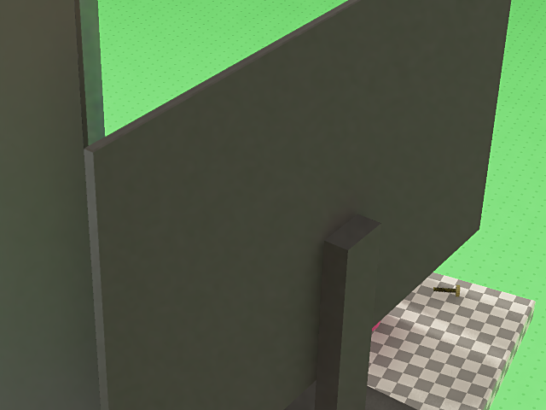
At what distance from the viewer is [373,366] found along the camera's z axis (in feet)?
4.519

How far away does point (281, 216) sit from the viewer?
1.010 metres

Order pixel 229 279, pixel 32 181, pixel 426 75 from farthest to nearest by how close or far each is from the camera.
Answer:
pixel 426 75, pixel 229 279, pixel 32 181

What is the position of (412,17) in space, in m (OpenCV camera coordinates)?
(0.123, -0.165, 1.084)

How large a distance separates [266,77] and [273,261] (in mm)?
178

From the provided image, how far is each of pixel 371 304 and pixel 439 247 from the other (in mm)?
193

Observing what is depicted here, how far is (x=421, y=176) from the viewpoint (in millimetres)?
1218

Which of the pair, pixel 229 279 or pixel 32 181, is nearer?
pixel 32 181

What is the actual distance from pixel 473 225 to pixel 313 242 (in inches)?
14.26

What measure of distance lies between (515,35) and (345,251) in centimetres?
289.8

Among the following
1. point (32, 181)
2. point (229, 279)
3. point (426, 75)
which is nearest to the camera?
point (32, 181)

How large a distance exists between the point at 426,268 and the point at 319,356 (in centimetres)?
21.2

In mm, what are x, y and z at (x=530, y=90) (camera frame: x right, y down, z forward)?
(735, -328, 3518)

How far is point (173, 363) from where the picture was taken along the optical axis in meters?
0.948

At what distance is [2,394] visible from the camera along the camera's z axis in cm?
101.1

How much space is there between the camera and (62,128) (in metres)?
0.885

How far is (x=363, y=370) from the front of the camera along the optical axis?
1193 mm

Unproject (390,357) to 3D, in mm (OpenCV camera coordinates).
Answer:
(133, 172, 1391)

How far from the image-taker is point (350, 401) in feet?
3.914

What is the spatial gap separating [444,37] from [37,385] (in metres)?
0.488

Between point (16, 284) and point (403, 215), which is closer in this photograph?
point (16, 284)

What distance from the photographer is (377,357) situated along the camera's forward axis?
1390 mm
